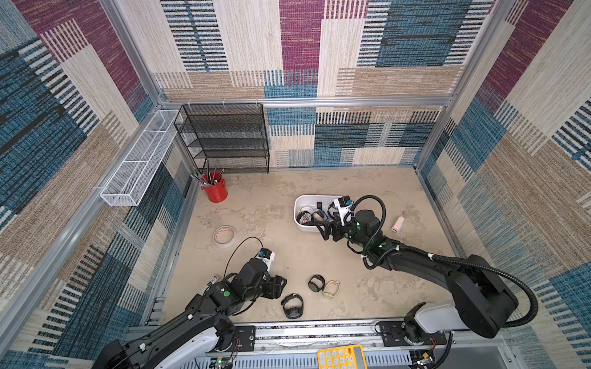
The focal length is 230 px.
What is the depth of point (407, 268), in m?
0.58
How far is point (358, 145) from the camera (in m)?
1.17
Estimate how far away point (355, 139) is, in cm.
114.3
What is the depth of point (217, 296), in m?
0.58
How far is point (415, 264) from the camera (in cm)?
55.6
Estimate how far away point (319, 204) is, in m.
1.06
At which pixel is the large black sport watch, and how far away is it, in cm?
(304, 217), 102.3 cm
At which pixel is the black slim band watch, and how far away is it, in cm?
(316, 283), 86.2 cm
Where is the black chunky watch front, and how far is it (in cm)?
(293, 312), 76.2 cm
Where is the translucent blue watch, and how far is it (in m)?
(319, 215), 0.981 m
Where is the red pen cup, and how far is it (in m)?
(217, 192), 1.100 m
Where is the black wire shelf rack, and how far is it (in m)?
(231, 138), 1.118 m
